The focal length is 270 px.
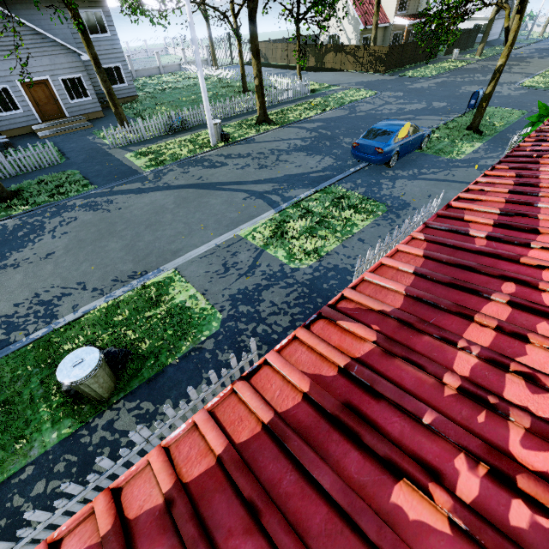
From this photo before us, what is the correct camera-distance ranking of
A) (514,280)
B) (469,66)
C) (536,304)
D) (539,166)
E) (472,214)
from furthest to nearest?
(469,66) → (539,166) → (472,214) → (514,280) → (536,304)

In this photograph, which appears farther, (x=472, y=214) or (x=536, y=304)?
(x=472, y=214)

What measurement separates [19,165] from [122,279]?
11803 mm

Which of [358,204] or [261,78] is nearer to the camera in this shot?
[358,204]

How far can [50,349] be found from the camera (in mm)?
5957

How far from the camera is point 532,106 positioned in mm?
17516

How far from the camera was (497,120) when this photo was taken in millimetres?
15664

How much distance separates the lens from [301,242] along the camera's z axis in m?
8.27

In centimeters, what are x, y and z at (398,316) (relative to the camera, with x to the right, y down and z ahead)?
(74, 25, 163)

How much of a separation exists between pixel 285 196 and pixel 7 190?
37.0 ft

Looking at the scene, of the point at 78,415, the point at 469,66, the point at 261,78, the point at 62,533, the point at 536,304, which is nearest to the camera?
the point at 62,533

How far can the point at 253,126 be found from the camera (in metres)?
16.9

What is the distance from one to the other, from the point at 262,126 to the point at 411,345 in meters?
18.0

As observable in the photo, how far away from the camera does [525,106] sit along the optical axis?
57.7 feet

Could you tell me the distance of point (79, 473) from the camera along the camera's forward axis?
13.9 ft

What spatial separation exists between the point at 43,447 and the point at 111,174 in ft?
38.3

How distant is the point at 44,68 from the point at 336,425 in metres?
24.6

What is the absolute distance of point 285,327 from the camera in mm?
6035

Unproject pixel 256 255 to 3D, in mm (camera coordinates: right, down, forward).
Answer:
(-509, -559, 7945)

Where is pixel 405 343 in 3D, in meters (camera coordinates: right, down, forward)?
(0.71, 0.38, 1.50)

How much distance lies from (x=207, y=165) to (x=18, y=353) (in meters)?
10.1

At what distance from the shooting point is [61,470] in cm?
429

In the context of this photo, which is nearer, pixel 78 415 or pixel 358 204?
pixel 78 415
